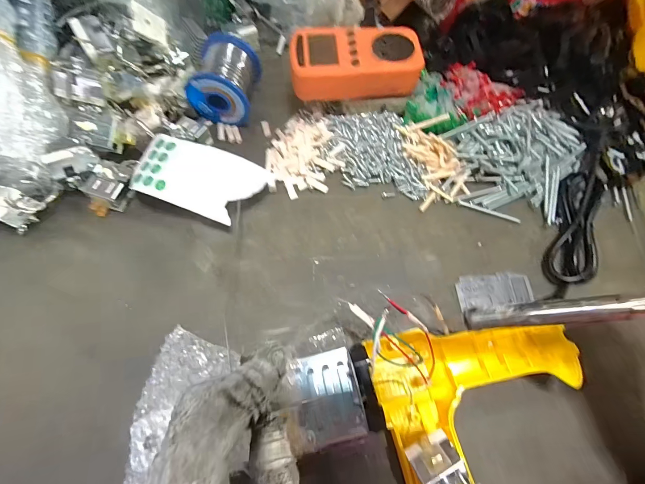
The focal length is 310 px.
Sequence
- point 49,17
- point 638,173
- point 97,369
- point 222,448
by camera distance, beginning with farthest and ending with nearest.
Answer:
point 638,173 → point 49,17 → point 97,369 → point 222,448

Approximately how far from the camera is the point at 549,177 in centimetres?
31.7

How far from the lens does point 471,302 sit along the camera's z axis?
0.909ft

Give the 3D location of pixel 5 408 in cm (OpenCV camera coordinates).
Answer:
(-24.4, 12.8, 23.8)

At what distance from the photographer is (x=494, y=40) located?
0.368 m

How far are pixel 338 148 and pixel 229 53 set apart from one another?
14.7 cm

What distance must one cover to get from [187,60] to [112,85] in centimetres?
8.9

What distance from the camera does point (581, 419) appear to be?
0.800ft

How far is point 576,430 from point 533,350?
7.4cm

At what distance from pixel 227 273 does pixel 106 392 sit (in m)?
0.131

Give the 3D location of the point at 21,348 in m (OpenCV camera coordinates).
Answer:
(-0.247, 0.087, 0.253)

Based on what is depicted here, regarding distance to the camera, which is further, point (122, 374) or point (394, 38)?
point (394, 38)

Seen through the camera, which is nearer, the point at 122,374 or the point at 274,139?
the point at 122,374

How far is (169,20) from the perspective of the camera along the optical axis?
36.6 centimetres

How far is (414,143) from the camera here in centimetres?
32.1

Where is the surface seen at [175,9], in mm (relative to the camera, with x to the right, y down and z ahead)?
(-177, -280, 372)

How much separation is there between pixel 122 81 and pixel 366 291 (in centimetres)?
33.2

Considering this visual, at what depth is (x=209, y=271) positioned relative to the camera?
0.283 m

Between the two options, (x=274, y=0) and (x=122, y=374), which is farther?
(x=274, y=0)

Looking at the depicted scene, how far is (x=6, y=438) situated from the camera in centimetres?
22.9

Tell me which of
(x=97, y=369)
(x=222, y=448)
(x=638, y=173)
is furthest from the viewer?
(x=638, y=173)

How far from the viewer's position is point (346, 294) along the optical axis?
0.915 ft

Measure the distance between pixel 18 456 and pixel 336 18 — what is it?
505 mm
